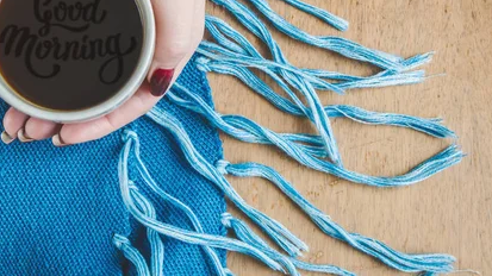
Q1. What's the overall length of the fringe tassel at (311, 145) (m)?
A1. 0.178

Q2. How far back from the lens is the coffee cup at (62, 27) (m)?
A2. 0.477

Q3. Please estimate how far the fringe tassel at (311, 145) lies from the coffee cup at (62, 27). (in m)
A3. 0.199

